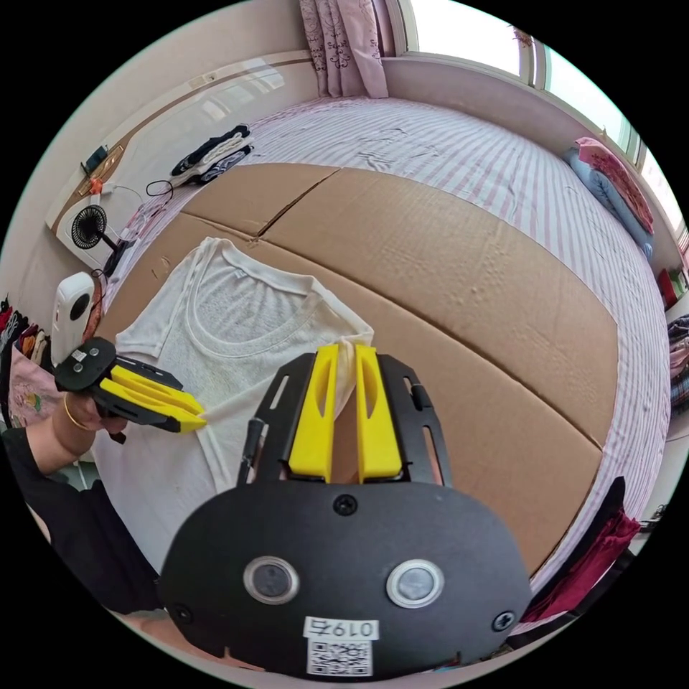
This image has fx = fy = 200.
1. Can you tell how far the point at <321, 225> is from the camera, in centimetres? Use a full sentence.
The point at <321, 225> has a depth from the camera of 49 centimeters.
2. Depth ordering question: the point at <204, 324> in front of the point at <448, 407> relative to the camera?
No.
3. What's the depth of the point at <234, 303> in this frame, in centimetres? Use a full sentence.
The camera's distance to the point at <234, 303> comes out to 45 centimeters.
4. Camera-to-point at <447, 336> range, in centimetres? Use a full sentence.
Seen from the camera, the point at <447, 336> lies at a depth of 36 centimeters.
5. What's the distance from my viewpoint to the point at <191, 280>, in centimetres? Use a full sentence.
The distance from the camera to the point at <191, 280> is 50 centimeters.
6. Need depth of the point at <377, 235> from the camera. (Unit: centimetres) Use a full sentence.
The point at <377, 235> is at a depth of 45 centimeters.
